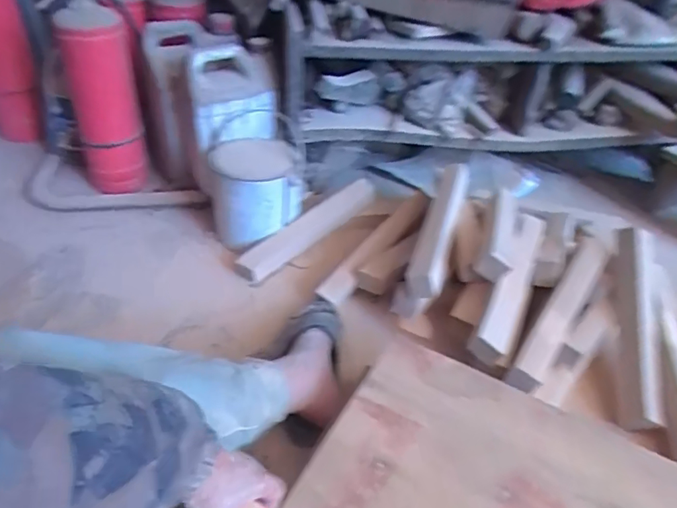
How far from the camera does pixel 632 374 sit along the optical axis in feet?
2.88

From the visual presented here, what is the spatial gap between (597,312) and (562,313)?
0.07 metres

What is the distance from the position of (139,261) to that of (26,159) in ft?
1.52

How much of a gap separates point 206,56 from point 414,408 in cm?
74.6

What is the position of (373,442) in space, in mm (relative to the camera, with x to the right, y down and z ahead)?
(42, 227, 622)

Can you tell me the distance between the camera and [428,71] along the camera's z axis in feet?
3.57

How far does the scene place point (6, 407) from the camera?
315 mm

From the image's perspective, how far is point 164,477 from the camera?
40.3 centimetres

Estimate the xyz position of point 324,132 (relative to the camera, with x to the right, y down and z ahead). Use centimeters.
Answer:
(-2.9, -25.8, 110.0)

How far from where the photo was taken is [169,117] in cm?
121.4

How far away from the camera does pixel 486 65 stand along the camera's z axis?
42.25 inches

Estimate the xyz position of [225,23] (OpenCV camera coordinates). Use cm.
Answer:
(-24.2, -49.2, 110.6)

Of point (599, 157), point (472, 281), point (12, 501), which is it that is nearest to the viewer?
point (12, 501)

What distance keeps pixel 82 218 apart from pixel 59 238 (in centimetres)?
7.3

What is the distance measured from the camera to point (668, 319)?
0.83 m

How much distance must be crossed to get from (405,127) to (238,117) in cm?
35.8

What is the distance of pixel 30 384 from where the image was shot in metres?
0.34

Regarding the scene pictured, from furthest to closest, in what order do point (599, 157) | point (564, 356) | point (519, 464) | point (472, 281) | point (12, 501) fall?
point (599, 157) → point (472, 281) → point (564, 356) → point (519, 464) → point (12, 501)

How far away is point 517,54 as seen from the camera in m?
1.04

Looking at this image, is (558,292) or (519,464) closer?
(519,464)

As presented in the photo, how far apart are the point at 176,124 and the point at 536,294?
88.3 centimetres

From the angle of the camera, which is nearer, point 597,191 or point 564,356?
point 564,356
